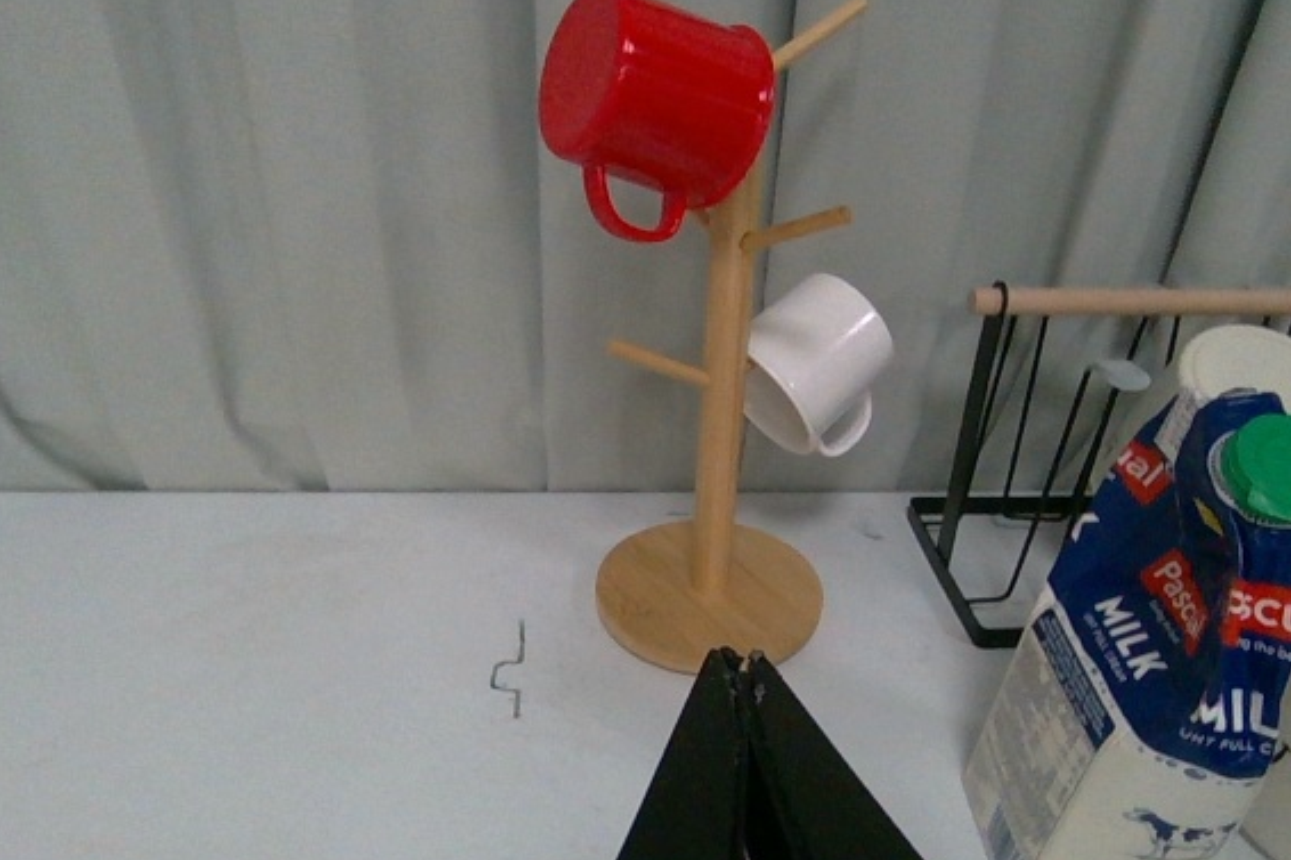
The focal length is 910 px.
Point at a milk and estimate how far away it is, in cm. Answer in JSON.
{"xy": [1150, 692], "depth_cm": 28.6}
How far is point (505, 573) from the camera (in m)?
0.530
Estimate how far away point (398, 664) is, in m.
0.464
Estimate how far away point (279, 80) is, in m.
0.424
